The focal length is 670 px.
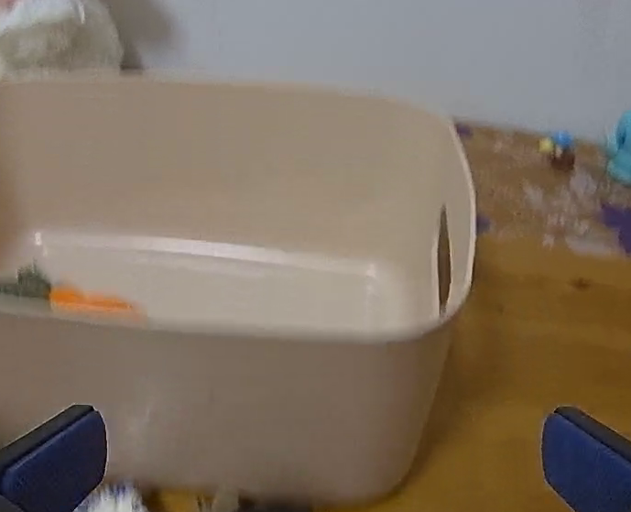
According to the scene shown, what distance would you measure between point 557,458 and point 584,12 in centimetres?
54.4

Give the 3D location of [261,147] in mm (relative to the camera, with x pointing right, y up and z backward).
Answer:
(-32, 64, -401)

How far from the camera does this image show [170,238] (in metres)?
0.441

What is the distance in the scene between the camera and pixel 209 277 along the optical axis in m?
0.422

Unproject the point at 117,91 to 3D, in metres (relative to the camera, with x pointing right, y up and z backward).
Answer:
(-0.119, 0.098, -0.391)

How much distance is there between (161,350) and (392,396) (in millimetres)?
82

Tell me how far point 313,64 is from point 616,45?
28.9 cm

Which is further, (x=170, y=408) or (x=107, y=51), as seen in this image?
(x=107, y=51)

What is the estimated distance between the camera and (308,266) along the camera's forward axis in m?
0.432

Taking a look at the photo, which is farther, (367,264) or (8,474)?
(367,264)

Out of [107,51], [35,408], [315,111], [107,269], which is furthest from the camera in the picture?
[107,51]

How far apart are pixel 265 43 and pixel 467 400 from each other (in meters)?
0.421

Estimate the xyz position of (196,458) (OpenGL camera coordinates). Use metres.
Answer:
(-0.049, -0.082, -0.268)

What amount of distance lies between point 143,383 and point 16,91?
0.810 feet

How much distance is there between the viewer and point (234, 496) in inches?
11.06

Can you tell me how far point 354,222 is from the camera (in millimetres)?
418

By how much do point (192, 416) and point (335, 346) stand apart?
6.7 centimetres

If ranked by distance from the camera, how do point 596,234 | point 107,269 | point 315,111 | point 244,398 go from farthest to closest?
point 596,234 > point 107,269 > point 315,111 > point 244,398

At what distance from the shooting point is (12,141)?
0.408 meters

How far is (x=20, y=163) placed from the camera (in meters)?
0.418

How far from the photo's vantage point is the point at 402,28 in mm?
605

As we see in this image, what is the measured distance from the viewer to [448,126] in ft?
1.138

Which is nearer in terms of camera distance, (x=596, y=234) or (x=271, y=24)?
(x=596, y=234)
